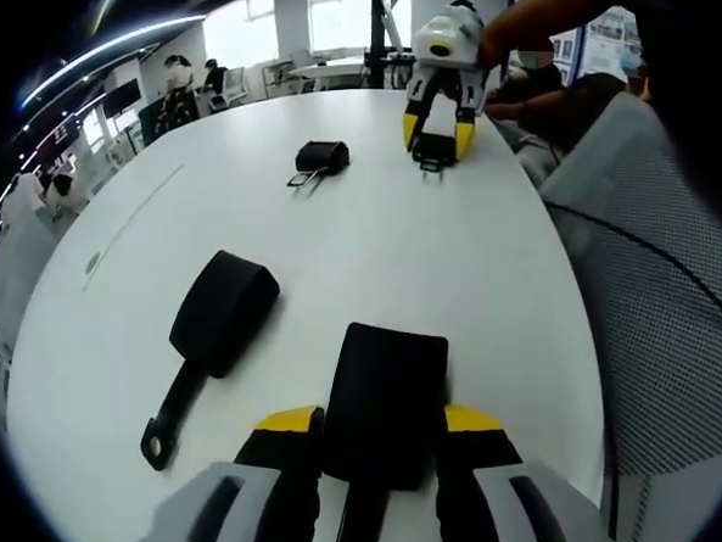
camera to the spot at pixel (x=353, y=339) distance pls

4.4 in

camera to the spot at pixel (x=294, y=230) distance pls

8.3 in

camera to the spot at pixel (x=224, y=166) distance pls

12.9 in

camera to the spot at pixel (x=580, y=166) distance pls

7.2 in

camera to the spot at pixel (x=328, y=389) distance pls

5.0 in

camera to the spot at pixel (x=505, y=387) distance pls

4.6 in

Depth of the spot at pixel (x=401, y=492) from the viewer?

3.5 in

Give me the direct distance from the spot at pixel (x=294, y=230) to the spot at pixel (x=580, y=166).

11.8 in

